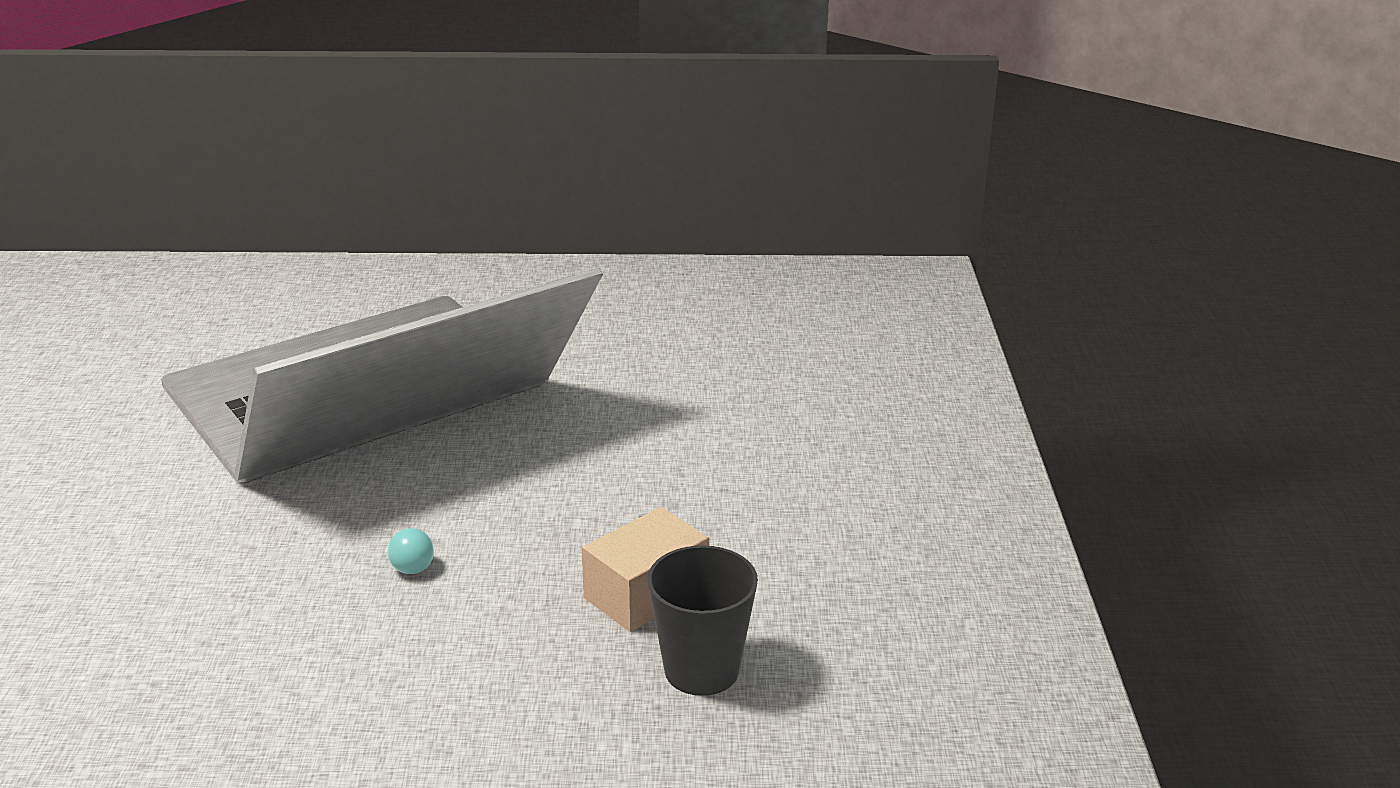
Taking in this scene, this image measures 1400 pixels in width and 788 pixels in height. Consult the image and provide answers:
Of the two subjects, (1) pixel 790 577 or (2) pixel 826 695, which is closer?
(2) pixel 826 695

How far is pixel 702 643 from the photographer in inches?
44.64

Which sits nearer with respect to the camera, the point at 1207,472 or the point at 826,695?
the point at 826,695

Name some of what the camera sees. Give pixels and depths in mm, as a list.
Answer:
- laptop [376,375]: 1360 mm
- cup [702,636]: 1129 mm

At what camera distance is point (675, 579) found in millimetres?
1187

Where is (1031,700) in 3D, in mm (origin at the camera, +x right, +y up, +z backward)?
(260, -240, -1169)

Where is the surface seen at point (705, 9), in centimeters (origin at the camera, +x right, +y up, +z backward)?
(1.1, 73.9, -286.8)

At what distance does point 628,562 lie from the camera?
1.23m

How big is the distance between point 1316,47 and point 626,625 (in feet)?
10.67

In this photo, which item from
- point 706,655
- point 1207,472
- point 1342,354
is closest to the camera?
point 706,655

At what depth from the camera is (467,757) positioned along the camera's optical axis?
1.11 meters

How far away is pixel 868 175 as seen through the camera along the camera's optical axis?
5.944 feet

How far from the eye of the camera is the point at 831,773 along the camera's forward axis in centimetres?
110.0

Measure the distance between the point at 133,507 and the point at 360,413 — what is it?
22.4cm

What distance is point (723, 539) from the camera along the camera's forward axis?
134.9 centimetres

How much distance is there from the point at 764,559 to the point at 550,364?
0.36 meters

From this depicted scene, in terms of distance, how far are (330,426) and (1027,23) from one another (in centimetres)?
335.5

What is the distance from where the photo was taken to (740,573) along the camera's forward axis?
117.6cm
